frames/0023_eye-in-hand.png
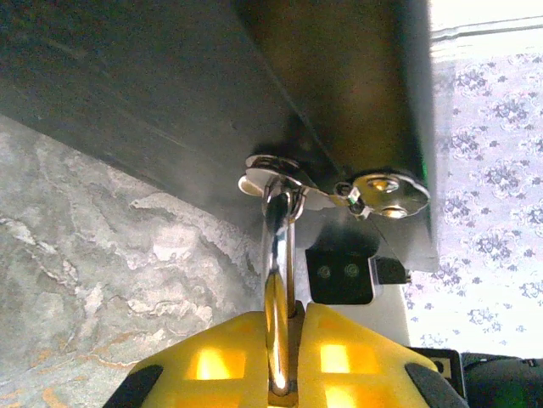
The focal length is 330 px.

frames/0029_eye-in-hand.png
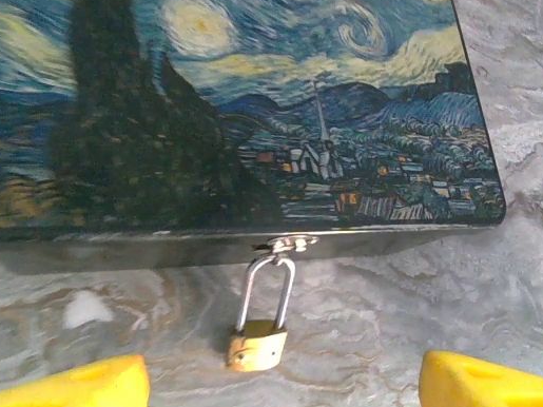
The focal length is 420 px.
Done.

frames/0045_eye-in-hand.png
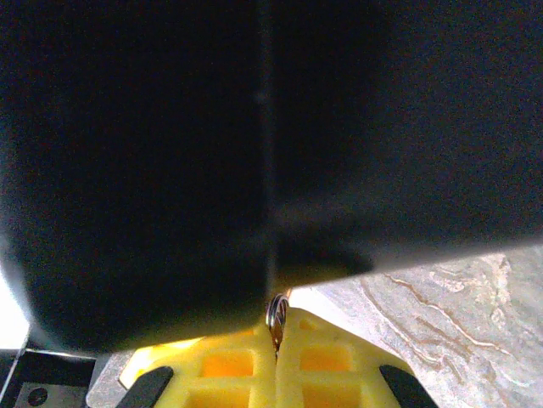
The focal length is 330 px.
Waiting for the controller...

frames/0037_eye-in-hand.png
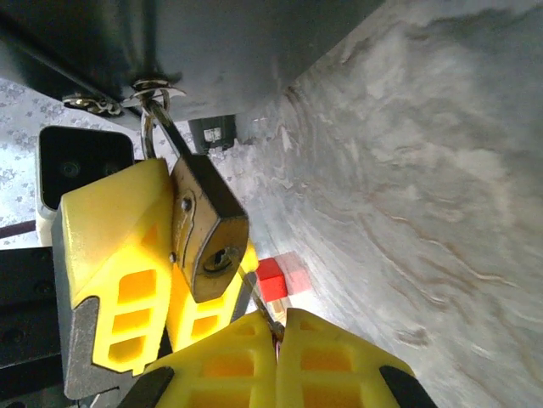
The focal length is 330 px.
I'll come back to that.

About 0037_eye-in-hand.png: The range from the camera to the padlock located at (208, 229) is 7 cm.
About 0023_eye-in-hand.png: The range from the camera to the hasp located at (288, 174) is 7 cm.
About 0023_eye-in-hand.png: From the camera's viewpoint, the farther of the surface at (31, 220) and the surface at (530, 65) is the surface at (530, 65).
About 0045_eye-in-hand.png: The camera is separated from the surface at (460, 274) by 9 cm.
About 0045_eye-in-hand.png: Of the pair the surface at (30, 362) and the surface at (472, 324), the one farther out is the surface at (30, 362).
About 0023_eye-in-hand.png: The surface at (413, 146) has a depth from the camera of 6 cm.
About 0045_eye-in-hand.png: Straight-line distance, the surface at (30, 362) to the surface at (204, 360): 10 cm.
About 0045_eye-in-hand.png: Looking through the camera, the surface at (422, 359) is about 11 cm away.
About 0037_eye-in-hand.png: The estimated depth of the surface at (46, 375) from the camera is 12 cm.
